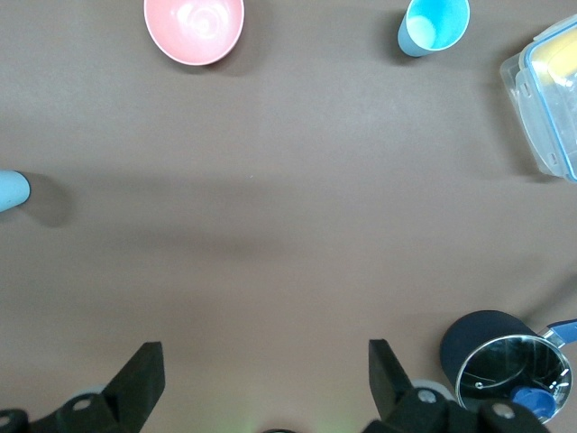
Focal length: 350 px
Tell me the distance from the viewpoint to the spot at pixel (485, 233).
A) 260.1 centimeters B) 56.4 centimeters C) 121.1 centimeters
B
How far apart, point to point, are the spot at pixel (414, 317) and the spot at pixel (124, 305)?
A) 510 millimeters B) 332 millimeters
A
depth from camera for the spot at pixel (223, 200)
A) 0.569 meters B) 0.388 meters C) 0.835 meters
A
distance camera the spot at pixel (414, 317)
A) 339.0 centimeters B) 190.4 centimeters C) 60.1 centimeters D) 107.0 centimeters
C
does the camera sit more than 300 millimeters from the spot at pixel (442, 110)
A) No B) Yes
B
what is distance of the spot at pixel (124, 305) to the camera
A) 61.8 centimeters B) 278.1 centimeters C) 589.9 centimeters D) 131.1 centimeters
A
